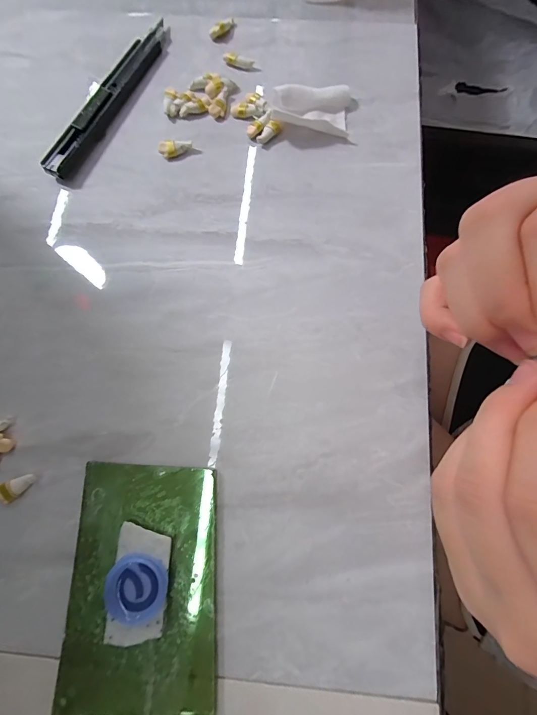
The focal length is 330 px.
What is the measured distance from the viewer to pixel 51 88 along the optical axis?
227 mm

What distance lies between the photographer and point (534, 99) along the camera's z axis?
441 mm

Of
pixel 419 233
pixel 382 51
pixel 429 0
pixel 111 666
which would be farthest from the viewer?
pixel 429 0

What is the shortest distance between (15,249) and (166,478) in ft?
0.541

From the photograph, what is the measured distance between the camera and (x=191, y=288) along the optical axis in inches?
7.49

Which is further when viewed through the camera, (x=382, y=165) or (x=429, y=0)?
(x=429, y=0)

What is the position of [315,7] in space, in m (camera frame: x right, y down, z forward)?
(0.034, -0.258, 0.241)

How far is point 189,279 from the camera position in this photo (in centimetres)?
19.1

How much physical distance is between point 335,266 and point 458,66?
1.631 ft

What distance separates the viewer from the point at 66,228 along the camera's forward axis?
0.656 feet

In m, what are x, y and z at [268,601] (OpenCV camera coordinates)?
(0.000, 0.113, 0.152)

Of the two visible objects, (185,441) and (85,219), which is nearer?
(185,441)

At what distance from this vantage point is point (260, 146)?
0.690 feet

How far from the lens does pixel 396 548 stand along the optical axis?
0.511ft

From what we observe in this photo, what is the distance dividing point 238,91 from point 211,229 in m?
0.107

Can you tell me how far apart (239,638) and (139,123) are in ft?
0.987

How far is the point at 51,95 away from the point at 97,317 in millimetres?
170

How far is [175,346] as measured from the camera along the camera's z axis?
0.598 feet

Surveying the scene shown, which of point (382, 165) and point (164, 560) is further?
point (382, 165)

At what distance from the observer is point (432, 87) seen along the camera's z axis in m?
0.460

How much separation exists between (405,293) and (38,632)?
0.814 feet

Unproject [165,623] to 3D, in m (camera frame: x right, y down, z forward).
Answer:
(-0.046, 0.118, 0.146)

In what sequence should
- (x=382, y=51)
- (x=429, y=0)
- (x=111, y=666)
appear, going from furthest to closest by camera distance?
(x=429, y=0) > (x=382, y=51) > (x=111, y=666)
